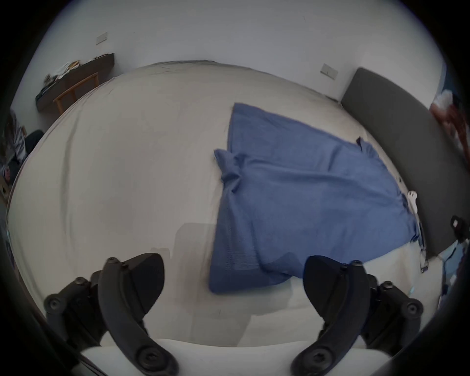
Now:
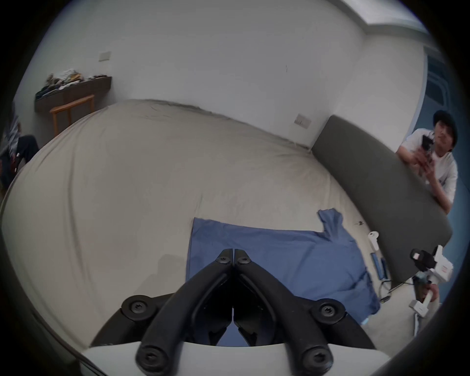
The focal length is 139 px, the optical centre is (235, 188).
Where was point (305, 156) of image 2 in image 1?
[336, 106]
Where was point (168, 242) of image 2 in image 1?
[185, 168]
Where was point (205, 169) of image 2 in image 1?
[232, 98]
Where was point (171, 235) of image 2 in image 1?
[191, 158]
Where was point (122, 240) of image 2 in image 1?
[117, 175]
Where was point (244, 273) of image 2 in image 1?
on the gripper
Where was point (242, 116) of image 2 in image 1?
[263, 67]
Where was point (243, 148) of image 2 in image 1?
[271, 88]
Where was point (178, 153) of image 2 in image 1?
[198, 88]
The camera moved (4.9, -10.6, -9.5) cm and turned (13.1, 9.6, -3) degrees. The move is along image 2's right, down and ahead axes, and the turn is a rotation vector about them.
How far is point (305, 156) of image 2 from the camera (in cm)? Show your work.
Match in image 1: (336, 106)
Lens distortion: too large to triangulate
Depth by eye ≈ 110.5 cm
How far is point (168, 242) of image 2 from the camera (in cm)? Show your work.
Match in image 1: (185, 168)
Lens distortion: too large to triangulate
Depth by eye ≈ 25.9 cm
